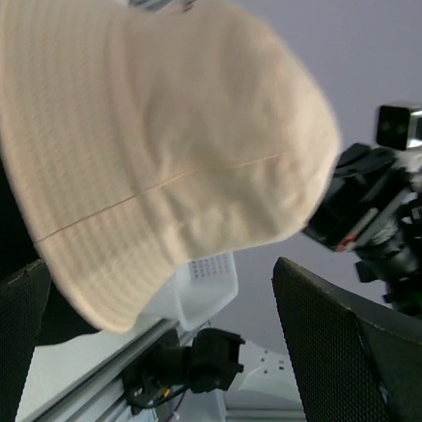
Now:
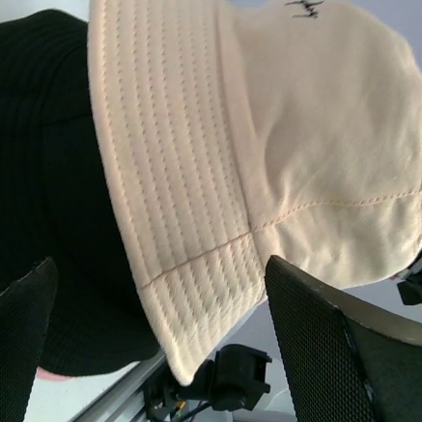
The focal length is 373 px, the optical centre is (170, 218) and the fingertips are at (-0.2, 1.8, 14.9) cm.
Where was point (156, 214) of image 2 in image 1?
[49, 182]
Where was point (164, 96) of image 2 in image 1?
[55, 86]
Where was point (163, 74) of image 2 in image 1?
[54, 69]
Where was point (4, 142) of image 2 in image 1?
out of view
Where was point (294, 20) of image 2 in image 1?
[169, 17]
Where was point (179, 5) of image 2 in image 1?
[73, 12]
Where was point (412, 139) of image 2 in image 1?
[268, 107]
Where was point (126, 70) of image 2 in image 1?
[21, 69]
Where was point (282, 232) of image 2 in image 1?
[167, 194]
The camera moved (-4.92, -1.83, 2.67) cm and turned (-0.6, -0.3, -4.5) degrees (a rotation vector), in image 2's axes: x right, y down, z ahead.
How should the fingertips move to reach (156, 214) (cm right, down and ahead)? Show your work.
In image 1: (49, 182)
Lens distortion: small
Corrected for the turn = (49, 182) rotated by (0.6, 0.3, 4.5) degrees = (54, 169)
Disparity in x = 54 - 156 = -102 px
Pixels from centre = 54 - 170 = -116 px
Depth = (focal length × move right - pixels from centre × move ahead) / disparity = (373 × (-4.92) - (-116) × 2.67) / (-102) = (-1835.16 - (-309.72)) / (-102) = -1525.44 / (-102) = 15.0 cm
Right of the camera = (x - centre x) × depth / focal length = (156 - 170) × 15.0 / 373 = -0.6 cm
Down from the camera = (y - centre y) × depth / focal length = (214 - 218) × 15.0 / 373 = -0.2 cm
Offset = (right, down, depth) - fingertips = (-0.6, -0.2, 15.0) - (-0.2, 1.8, 14.9) = (-0.4, -2.0, 0.1) cm
Would closing now pinch that exact spot? no
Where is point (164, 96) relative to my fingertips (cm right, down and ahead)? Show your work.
In image 1: (55, 86)
Lens distortion: small
Corrected for the turn = (55, 86) rotated by (0.6, 0.3, 4.5) degrees = (68, 73)
Disparity in x = 68 - 164 = -96 px
Pixels from centre = 68 - 170 = -102 px
Depth = (focal length × move right - pixels from centre × move ahead) / disparity = (373 × (-4.92) - (-102) × 2.67) / (-96) = (-1835.16 - (-272.34)) / (-96) = -1562.82 / (-96) = 16.3 cm
Right of the camera = (x - centre x) × depth / focal length = (164 - 170) × 16.3 / 373 = -0.3 cm
Down from the camera = (y - centre y) × depth / focal length = (96 - 218) × 16.3 / 373 = -5.3 cm
Offset = (right, down, depth) - fingertips = (-0.3, -5.3, 16.3) - (-0.2, 1.8, 14.9) = (-0.1, -7.1, 1.4) cm
Would closing now pinch that exact spot? no
